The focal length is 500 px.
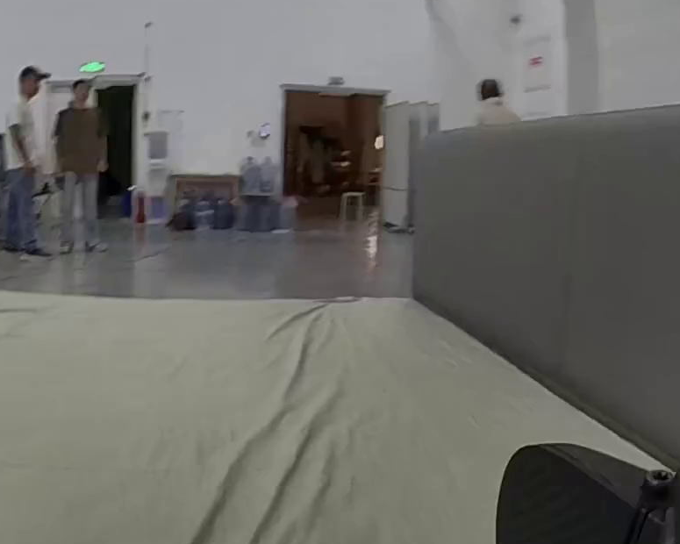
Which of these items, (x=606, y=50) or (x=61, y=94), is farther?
(x=606, y=50)

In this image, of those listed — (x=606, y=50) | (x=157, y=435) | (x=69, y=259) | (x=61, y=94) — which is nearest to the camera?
(x=157, y=435)

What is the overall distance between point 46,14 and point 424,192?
7.017 meters

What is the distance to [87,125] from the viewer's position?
411.0cm

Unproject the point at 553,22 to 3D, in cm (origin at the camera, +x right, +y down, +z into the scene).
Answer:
(358.4, -371.2, 690.8)

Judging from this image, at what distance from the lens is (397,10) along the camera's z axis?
23.493 ft

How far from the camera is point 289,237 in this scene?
6184mm

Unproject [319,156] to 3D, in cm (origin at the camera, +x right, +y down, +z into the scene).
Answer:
(-29.7, -186.0, 796.2)

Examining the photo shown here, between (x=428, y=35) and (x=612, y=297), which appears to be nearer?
(x=612, y=297)

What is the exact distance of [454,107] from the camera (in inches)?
303.43

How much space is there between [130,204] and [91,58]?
2.280 m

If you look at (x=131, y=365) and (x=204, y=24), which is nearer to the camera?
(x=131, y=365)

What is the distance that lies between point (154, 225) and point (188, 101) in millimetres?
1855

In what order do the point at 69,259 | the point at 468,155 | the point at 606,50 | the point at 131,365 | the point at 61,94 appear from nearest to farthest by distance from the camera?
the point at 131,365
the point at 468,155
the point at 69,259
the point at 61,94
the point at 606,50

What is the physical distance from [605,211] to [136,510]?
2.631 feet

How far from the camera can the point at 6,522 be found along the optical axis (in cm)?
42.9

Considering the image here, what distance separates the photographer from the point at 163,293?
11.111ft

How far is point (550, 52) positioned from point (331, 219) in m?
4.478

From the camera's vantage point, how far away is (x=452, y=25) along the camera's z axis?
24.413 ft

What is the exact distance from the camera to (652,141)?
653 millimetres

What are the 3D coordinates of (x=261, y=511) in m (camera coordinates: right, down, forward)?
(-0.079, 0.287, 0.554)

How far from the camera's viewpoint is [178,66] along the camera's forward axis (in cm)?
641.4

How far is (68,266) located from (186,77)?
151.14 inches
